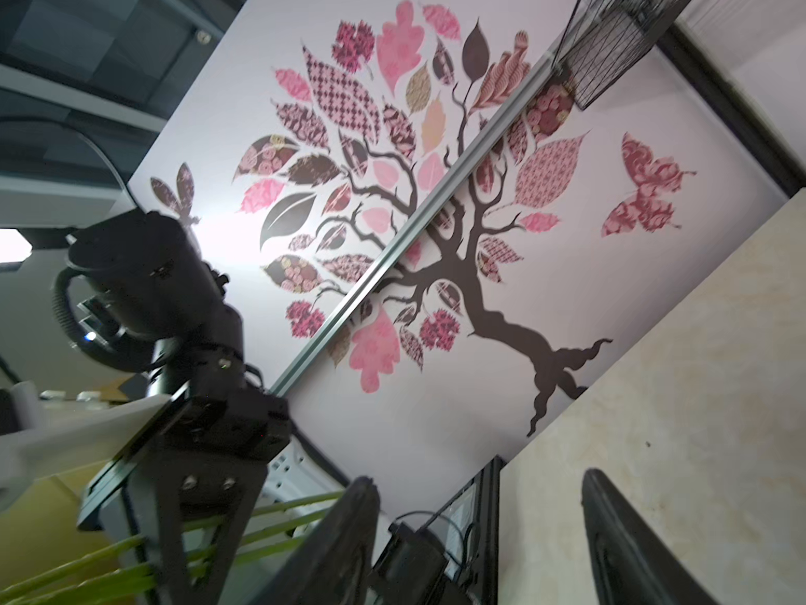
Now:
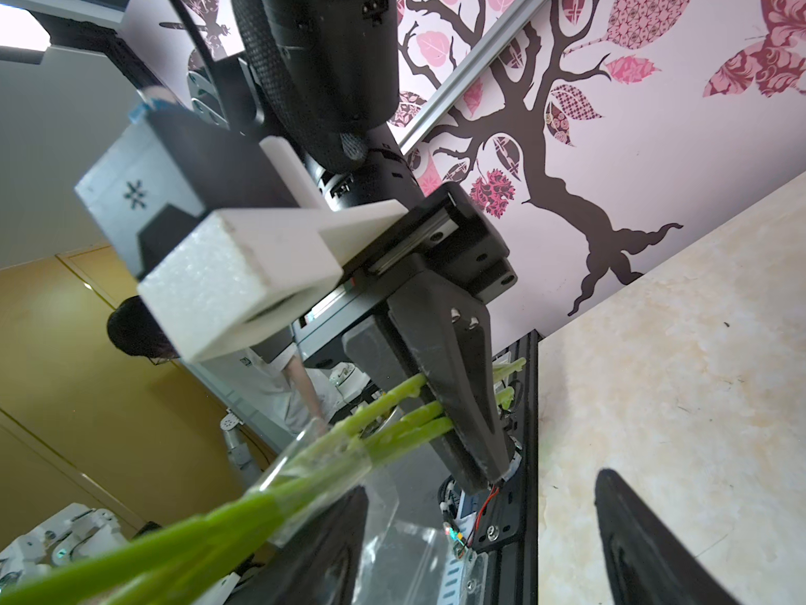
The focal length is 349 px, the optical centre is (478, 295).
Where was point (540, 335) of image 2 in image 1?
[502, 461]
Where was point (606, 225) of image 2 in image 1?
[545, 347]
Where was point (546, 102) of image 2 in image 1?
[476, 252]
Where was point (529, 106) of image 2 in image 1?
[462, 256]
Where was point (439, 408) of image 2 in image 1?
moved
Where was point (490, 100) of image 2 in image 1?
[428, 254]
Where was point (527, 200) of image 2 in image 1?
[472, 332]
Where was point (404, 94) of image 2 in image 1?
[354, 256]
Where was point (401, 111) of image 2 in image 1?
[352, 270]
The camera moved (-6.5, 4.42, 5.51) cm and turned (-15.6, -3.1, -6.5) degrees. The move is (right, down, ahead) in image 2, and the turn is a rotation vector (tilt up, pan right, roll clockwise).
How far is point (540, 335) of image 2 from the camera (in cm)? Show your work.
Same point in image 1: (502, 461)
Lens distortion: small, but non-square pixels can throw off triangulation
Depth by eye ~ 77.3 cm
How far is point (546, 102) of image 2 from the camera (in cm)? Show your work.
Same point in image 1: (476, 252)
Lens distortion: small, but non-square pixels can throw off triangulation
Depth by eye ~ 60.0 cm
